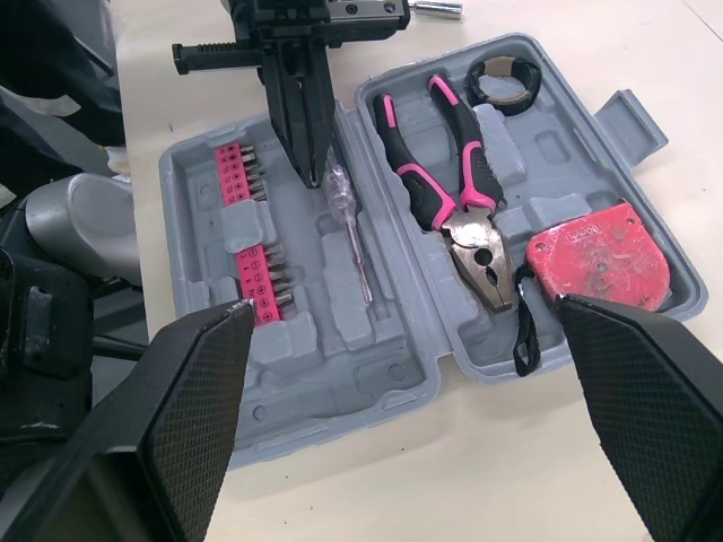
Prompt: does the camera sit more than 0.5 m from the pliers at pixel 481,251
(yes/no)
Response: No.

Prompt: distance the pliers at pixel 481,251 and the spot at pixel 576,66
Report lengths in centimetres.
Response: 16.3 cm.

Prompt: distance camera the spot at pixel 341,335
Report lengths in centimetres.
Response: 22.1 cm.

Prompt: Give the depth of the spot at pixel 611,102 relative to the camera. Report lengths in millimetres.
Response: 235 mm.

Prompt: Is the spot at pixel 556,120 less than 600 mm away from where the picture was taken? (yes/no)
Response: Yes.

